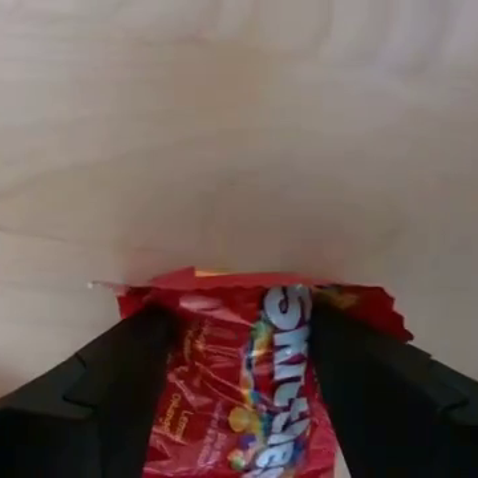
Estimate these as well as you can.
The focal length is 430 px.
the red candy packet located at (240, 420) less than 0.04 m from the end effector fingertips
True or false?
True
